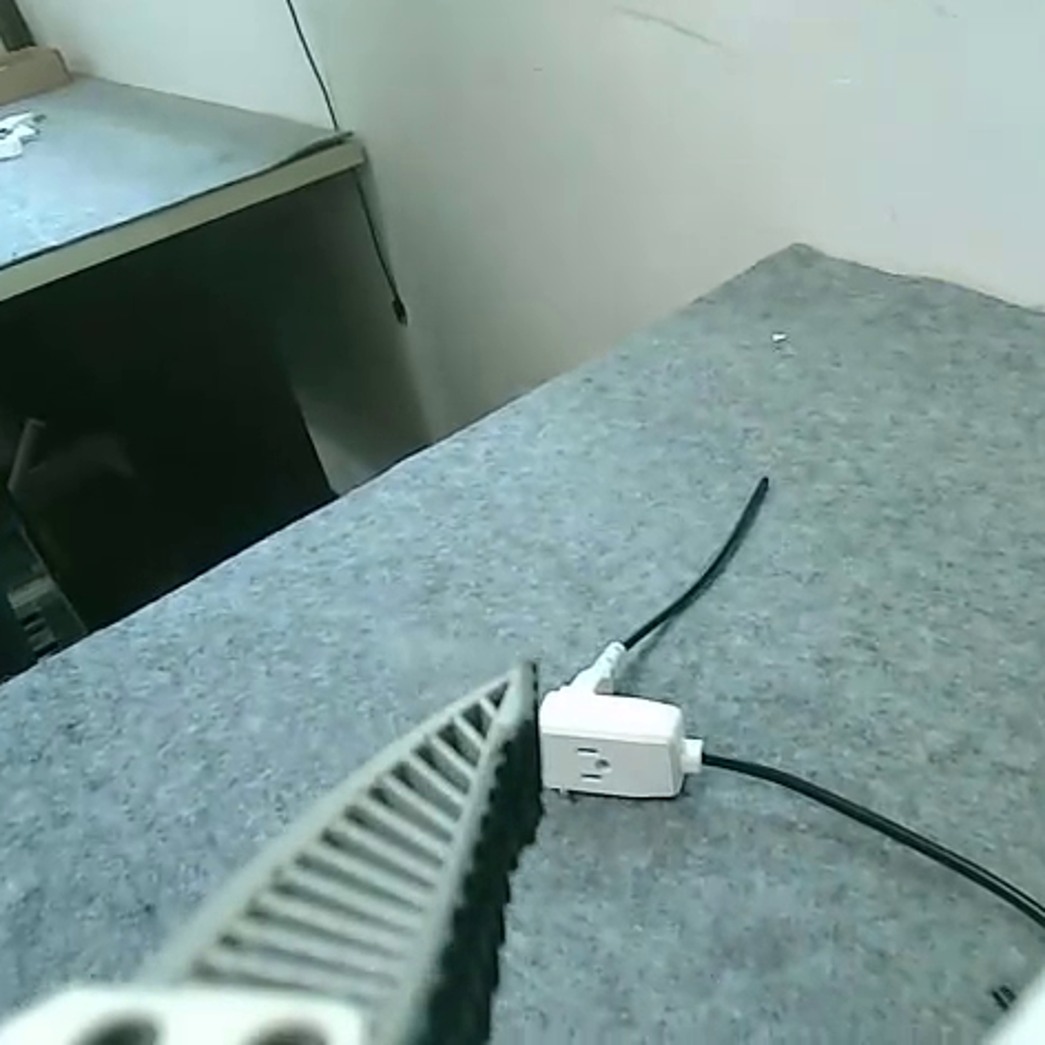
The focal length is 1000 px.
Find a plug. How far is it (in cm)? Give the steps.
Position in the image: (607, 745)
Endpoints: (614, 796), (624, 699)
Apparent span = √((624 − 614)² + (796 − 699)²) = 98 px
Physical span ≈ 3.2 cm
Depth = focal length × physical span ÷ apparent span = 1000 × 3.2 ÷ 98 = 32.7 cm
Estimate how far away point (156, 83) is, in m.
1.344
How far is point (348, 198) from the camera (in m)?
1.123
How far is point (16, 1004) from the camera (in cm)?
31.3
